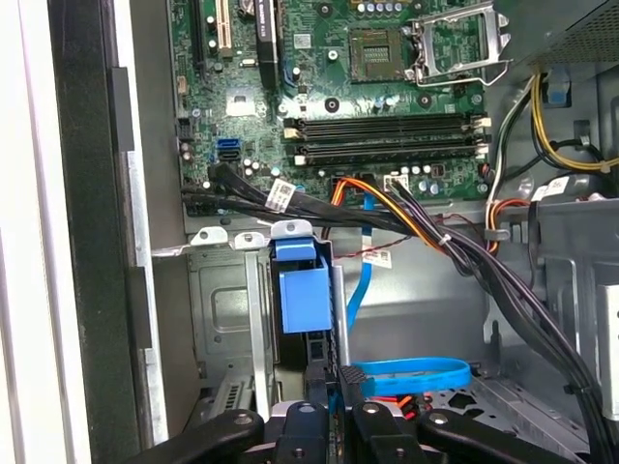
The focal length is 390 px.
Would the blue bracket at 306,285 make it through a 3.6 centimeters-wide passage?
yep
The perforated cage at 590,43 is how far from the camera? No need to be exact.
approx. 25 centimeters
The blue bracket at 306,285, length end to end? No need to be exact.
approx. 4 centimeters
Guess how far the blue bracket at 306,285 is from the lens. No need to be exact.
approx. 16 centimeters
